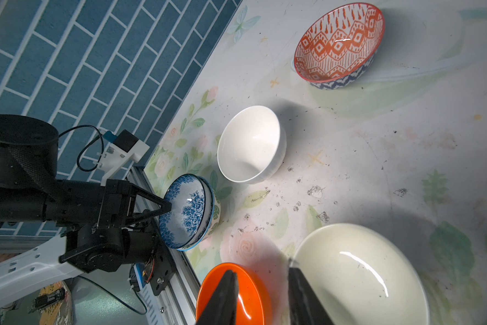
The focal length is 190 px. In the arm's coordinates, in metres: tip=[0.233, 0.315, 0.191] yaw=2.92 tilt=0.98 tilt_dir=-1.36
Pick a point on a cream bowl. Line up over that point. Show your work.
Cream bowl: pixel (252, 144)
Where the gripper would land: (331, 262)
Error right in the image ≈ -0.107 m
Error up in the image ≈ 0.177 m
Image right, in the arm's axes = (cos(yaw), sin(yaw)) = (cos(2.92), sin(2.92)) = (-0.976, 0.220)
Image up, in the arm's axes = (-sin(yaw), cos(yaw)) = (-0.220, -0.976)
Move = error right · image right + error up · image up = -0.107 · (-0.976, 0.220) + 0.177 · (-0.220, -0.976) = (0.065, -0.196) m
Goal = tip + move = (0.233, 0.315) + (0.065, -0.196) = (0.298, 0.119) m
Distance to move = √(0.065² + (-0.196)²) = 0.206 m
Lined up to begin with (within 0.02 m)? 0.206 ≥ 0.02, so no
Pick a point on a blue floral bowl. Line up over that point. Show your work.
Blue floral bowl: pixel (180, 222)
Where the gripper would land: (331, 262)
Error right in the image ≈ -0.243 m
Error up in the image ≈ 0.054 m
Image right, in the arm's axes = (cos(yaw), sin(yaw)) = (cos(2.92), sin(2.92)) = (-0.976, 0.220)
Image up, in the arm's axes = (-sin(yaw), cos(yaw)) = (-0.220, -0.976)
Move = error right · image right + error up · image up = -0.243 · (-0.976, 0.220) + 0.054 · (-0.220, -0.976) = (0.225, -0.106) m
Goal = tip + move = (0.233, 0.315) + (0.225, -0.106) = (0.458, 0.209) m
Distance to move = √(0.225² + (-0.106)²) = 0.249 m
Lined up to begin with (within 0.02 m)? 0.249 ≥ 0.02, so no
